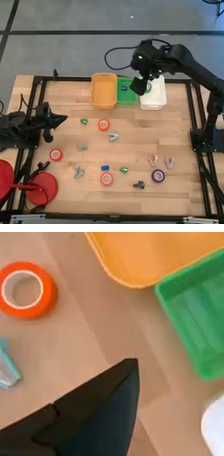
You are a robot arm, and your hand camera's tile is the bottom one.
From where the picture was taken, the point at column 200, row 396 is about 0.406 metres away.
From the lens, the point at column 193, row 342 is about 0.406 metres away.
In this image, the depth of the point at column 215, row 426 is roughly 0.399 metres.
Looking through the camera, the point at column 160, row 377 is about 0.413 metres away.
The distance between the lens and the point at column 43, row 319 is 0.432 metres.
The scene depth at the point at column 46, row 327 is 0.431 metres.
